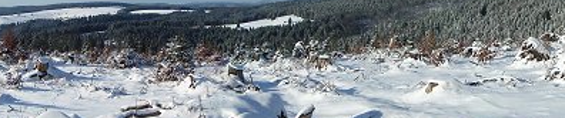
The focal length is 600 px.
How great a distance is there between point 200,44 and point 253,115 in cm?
2018

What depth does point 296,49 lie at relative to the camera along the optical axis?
84.7 feet

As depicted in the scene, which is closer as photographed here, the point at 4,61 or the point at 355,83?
the point at 355,83

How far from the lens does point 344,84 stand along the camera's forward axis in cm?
1431

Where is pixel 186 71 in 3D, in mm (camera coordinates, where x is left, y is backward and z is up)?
(2616, -16828, -350)

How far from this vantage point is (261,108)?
7.27 m

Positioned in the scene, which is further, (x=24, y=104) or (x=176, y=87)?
(x=176, y=87)

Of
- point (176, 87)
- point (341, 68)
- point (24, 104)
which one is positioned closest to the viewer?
point (24, 104)

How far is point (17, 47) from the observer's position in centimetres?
2809

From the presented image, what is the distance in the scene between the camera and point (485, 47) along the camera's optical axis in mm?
20981

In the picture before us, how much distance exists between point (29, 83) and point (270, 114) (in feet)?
33.5

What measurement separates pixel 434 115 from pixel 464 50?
14213 millimetres

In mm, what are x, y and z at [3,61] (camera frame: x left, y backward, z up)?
(10036, -22604, -97)

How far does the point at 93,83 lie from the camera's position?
15.6 meters

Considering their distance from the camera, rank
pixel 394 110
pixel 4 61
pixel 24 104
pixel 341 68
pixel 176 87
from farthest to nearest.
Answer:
1. pixel 4 61
2. pixel 341 68
3. pixel 176 87
4. pixel 24 104
5. pixel 394 110

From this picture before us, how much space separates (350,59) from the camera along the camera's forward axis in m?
24.0

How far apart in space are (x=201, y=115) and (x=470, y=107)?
4687 millimetres

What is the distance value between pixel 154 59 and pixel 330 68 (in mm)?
10317

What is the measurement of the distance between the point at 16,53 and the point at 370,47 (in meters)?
16.6

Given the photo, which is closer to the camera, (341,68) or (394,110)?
(394,110)

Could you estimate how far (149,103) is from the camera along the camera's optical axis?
8525mm

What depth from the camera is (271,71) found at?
18521mm

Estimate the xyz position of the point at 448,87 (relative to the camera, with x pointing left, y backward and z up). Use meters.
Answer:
(-3.15, -11.23, -0.54)
